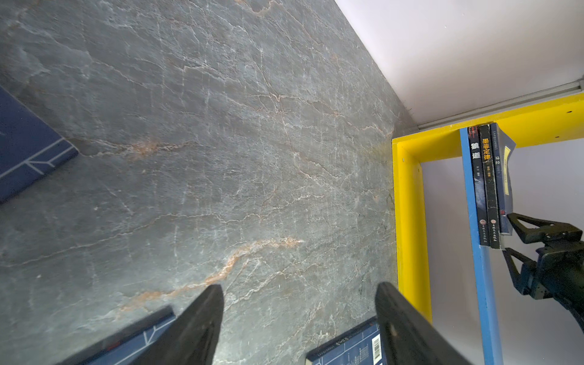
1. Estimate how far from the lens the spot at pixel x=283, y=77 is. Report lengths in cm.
26.3 cm.
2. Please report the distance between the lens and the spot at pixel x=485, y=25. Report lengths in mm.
The depth is 420 mm.
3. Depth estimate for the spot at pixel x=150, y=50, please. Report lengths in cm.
About 16.1 cm from the camera.
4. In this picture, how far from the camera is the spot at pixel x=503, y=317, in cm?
The depth is 50.7 cm.
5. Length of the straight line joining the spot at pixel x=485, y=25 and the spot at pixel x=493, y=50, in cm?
I get 7.7 cm.
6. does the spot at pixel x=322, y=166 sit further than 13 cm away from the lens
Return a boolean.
True
